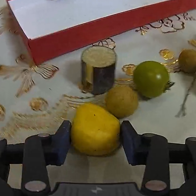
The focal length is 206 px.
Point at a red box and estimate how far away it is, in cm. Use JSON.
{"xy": [114, 23], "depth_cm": 25.1}
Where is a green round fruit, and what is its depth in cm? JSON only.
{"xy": [151, 79], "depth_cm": 18.0}
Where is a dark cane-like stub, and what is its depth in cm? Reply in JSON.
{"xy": [98, 72], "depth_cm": 18.6}
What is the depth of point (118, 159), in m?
0.15
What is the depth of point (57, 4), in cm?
34.2
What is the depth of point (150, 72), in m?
0.18
